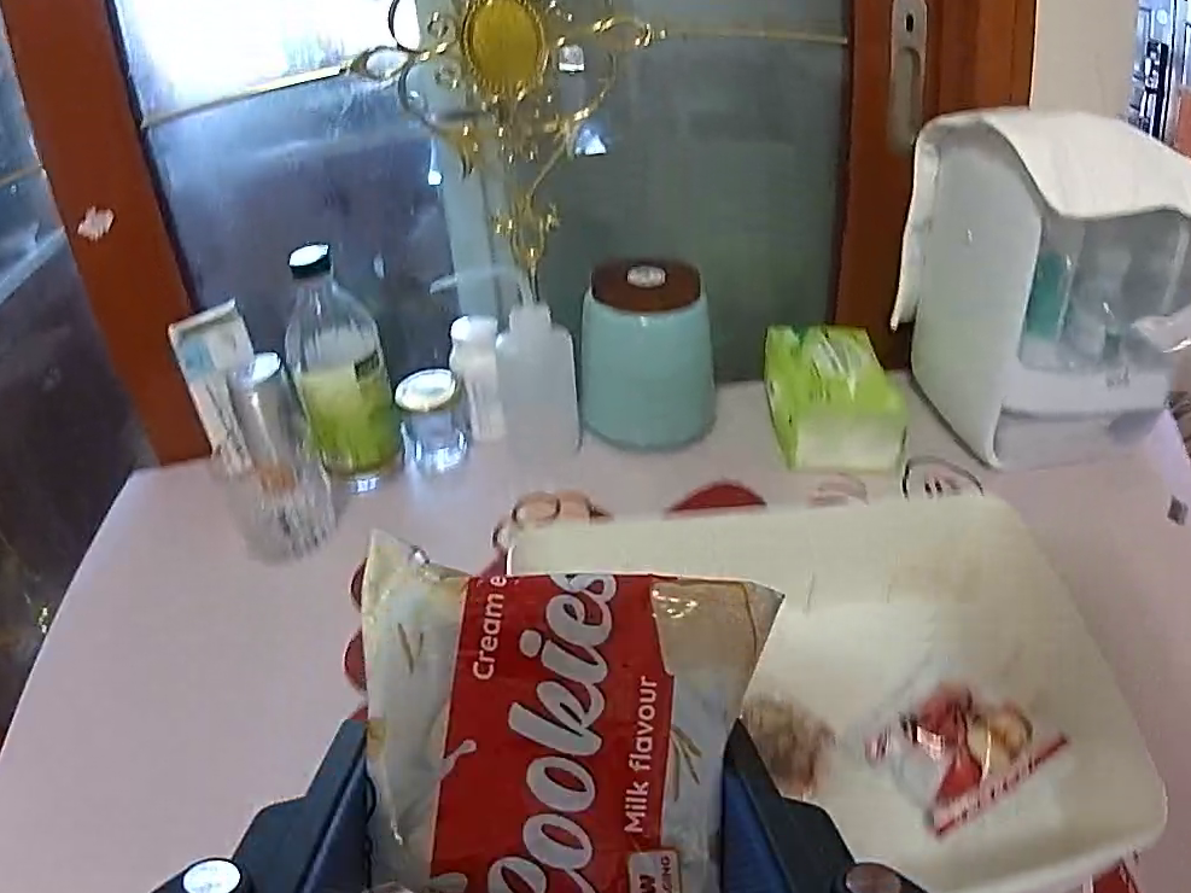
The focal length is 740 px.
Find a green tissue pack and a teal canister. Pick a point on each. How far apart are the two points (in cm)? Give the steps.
Green tissue pack: pixel (833, 398), depth ≈ 53.0 cm
Teal canister: pixel (648, 362), depth ≈ 55.0 cm
Gap in the image plane ≈ 14.5 cm
Depth gap = 55.0 − 53.0 = 2.0 cm
Distance = √(gap in the image plane² + depth gap²) = √(14.5² + 2.0²) = 14.6 cm
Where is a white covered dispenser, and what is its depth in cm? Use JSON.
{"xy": [1068, 302], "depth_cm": 46.9}
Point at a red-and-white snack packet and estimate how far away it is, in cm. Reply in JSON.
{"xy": [959, 749], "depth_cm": 33.4}
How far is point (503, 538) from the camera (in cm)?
54.8
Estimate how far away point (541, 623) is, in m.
0.110
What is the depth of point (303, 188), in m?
0.537
